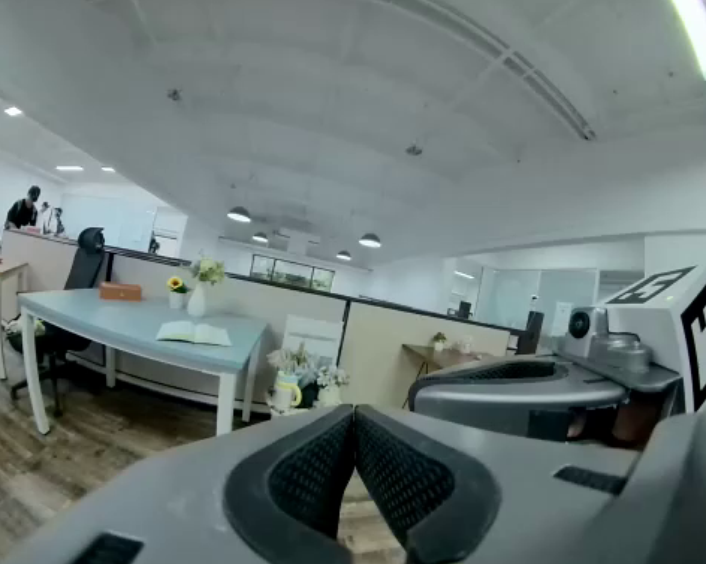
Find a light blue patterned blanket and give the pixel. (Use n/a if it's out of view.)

n/a

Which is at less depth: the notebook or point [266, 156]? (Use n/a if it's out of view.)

The notebook

